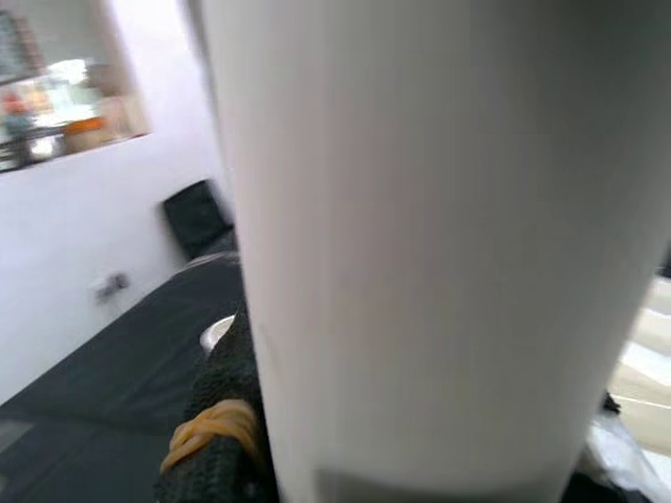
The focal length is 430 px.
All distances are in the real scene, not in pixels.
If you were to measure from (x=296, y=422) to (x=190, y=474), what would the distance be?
1.7cm

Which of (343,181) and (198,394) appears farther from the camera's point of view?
(198,394)

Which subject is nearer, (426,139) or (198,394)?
(426,139)

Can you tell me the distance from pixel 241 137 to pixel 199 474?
0.049 metres

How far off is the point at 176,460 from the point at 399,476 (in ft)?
0.112

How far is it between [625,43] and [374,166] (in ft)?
0.086

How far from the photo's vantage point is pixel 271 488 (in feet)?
0.229

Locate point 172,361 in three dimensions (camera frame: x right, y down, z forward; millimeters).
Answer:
(-185, 132, 481)

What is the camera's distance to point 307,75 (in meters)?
0.044

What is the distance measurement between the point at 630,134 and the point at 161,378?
0.488m

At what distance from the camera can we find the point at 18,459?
384 mm

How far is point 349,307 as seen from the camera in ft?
0.171

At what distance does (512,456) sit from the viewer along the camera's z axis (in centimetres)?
6.0

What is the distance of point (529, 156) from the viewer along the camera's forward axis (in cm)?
4.3

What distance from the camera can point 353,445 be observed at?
0.201 feet

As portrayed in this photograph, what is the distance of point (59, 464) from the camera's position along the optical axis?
1.193 ft

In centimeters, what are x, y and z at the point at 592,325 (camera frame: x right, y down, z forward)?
(3.2, 1.0, 5.2)

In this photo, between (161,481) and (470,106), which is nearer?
(470,106)

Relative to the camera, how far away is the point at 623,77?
42mm

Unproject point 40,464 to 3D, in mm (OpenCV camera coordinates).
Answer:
(-256, 191, 369)

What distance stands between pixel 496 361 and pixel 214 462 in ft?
0.143
